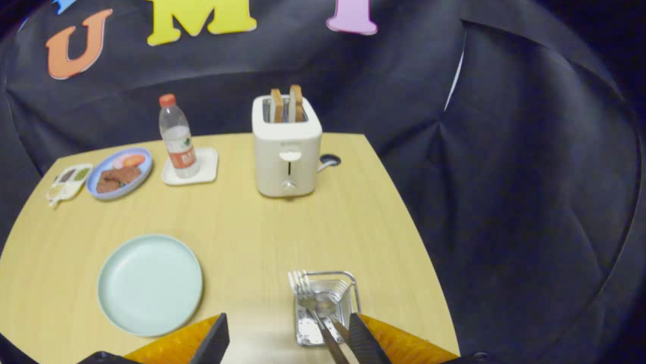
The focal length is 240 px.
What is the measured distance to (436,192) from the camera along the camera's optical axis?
916 mm

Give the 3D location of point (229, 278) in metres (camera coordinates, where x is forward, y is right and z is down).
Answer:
(0.335, -0.146, 0.173)

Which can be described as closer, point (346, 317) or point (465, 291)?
point (346, 317)

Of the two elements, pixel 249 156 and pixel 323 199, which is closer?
pixel 323 199

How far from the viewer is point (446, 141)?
846 mm

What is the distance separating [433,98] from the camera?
817 millimetres

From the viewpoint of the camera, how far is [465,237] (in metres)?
0.746

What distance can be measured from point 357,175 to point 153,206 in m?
0.486

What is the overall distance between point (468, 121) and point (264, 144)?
0.715 m

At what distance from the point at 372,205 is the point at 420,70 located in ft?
2.031

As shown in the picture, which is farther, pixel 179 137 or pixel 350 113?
pixel 350 113

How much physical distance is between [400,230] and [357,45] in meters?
0.660

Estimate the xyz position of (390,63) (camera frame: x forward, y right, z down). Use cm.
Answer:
(72.0, 24.2, -47.6)

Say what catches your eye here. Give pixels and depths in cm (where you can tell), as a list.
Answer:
- white square coaster (206, 169): 55.1 cm
- water bottle (177, 136)
- pale green plate (149, 285): 28.5 cm
- white toaster (287, 150): 41.6 cm
- table (255, 241): 40.7 cm
- fork (300, 285)

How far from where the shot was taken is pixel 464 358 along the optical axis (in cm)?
5.9

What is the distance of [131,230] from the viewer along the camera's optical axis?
14.76 inches

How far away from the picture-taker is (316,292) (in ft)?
1.004

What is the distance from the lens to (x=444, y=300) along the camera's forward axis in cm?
33.9
